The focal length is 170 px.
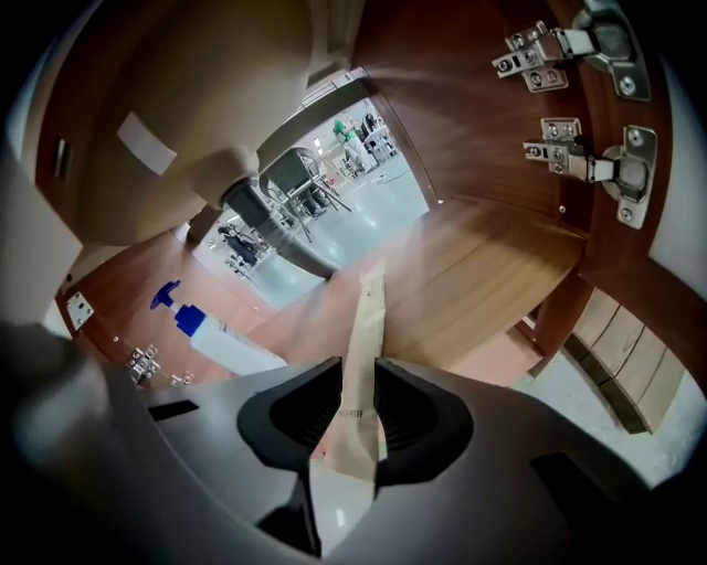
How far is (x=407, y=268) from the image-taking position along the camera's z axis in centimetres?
19.9

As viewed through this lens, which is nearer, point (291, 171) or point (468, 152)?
point (468, 152)

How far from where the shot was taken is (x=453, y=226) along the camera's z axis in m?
0.204

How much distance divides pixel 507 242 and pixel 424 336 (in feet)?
0.420

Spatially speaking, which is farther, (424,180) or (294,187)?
(294,187)

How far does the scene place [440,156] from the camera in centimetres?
23.0

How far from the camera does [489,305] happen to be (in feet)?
0.359

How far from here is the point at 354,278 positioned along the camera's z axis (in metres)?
0.254

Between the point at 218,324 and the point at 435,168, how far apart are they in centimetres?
40.2

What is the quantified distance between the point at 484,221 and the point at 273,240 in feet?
0.878

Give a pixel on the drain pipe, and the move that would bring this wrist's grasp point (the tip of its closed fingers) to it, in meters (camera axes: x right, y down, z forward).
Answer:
(265, 216), offset (-0.104, -0.125, 0.077)

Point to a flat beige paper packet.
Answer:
(365, 331)

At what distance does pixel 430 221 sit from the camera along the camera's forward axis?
0.249 metres

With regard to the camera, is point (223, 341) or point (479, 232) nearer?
point (223, 341)

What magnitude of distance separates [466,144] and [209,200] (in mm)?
324

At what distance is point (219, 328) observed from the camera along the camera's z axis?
133mm

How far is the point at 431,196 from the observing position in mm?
355

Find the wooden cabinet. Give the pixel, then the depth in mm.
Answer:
(486, 255), 141 mm

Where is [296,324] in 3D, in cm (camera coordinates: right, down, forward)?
(-9.6, 7.9, 25.1)

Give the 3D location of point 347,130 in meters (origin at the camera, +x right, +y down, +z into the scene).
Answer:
(-0.218, -3.355, 3.150)
